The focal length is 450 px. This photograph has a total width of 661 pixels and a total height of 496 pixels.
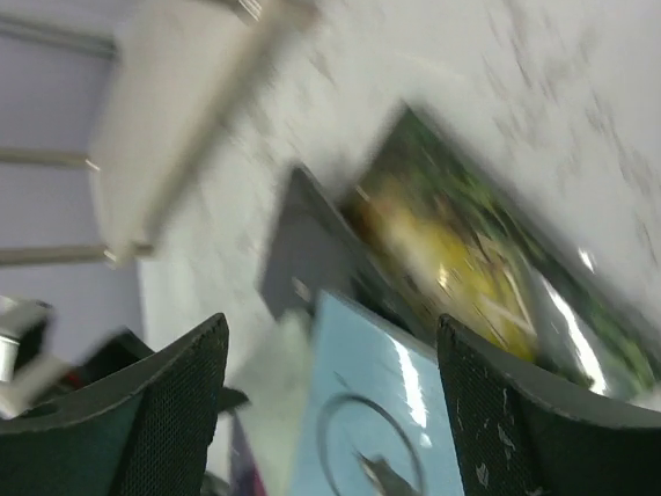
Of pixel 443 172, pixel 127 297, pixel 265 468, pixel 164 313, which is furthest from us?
pixel 127 297

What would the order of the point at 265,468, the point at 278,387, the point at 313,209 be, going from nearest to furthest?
the point at 313,209 < the point at 278,387 < the point at 265,468

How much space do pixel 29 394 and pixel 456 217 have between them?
0.959 ft

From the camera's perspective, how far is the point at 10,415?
275 mm

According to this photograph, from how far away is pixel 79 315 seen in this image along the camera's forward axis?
0.769m

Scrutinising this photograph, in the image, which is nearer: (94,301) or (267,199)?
(267,199)

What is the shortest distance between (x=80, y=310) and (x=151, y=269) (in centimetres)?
17.3

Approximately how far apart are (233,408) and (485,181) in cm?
26.2

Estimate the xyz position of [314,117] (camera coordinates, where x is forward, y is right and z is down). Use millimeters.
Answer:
(391, -14, -111)

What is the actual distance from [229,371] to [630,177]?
45.1 centimetres

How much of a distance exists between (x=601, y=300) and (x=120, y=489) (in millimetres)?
214

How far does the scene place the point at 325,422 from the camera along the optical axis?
0.997ft

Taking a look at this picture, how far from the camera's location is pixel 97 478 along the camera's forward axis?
0.223ft

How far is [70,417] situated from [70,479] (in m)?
0.012

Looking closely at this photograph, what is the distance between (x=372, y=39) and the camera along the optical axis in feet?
1.098

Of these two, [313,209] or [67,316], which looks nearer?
[313,209]

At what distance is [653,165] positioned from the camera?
0.676 feet

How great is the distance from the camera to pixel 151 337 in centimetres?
73.6

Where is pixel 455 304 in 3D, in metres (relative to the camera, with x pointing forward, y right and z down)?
(0.272, 0.076, 0.034)

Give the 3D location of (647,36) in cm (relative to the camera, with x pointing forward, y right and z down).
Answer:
(20.6, 14.5, -9.7)

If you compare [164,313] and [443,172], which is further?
[164,313]

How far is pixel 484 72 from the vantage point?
26.8 cm

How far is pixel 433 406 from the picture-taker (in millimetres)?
235
